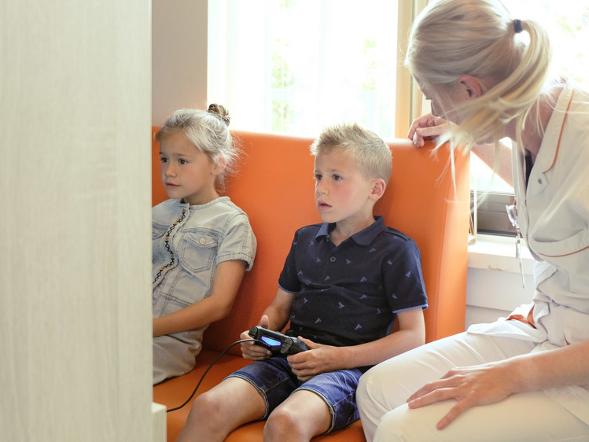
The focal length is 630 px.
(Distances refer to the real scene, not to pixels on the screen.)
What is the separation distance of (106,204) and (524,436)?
75 centimetres

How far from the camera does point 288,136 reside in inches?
69.3

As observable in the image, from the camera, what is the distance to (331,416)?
124 cm

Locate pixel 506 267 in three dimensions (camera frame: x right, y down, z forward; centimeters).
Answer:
(57, 13, 165)

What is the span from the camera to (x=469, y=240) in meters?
1.79

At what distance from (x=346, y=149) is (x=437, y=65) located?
1.45 ft

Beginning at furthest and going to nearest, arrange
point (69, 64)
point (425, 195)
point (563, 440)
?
point (425, 195) → point (563, 440) → point (69, 64)

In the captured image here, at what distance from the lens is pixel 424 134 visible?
1505mm

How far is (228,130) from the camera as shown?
1865 mm

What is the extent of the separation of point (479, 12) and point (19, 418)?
897mm

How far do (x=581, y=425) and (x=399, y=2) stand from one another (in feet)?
4.29

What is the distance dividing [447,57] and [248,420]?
812 millimetres

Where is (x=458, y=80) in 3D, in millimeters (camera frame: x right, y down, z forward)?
(282, -242, 1070)

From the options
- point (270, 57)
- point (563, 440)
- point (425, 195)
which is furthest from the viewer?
point (270, 57)

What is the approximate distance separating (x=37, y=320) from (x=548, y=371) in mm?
780

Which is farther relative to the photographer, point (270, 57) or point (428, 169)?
point (270, 57)

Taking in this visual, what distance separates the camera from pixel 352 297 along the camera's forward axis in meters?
1.45

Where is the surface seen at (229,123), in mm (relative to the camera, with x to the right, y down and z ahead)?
(-201, -300, 1957)

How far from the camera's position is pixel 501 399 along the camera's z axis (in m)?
0.99

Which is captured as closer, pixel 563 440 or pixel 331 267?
pixel 563 440

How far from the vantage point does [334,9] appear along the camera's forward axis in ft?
6.61

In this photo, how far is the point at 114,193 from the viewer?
22.3 inches
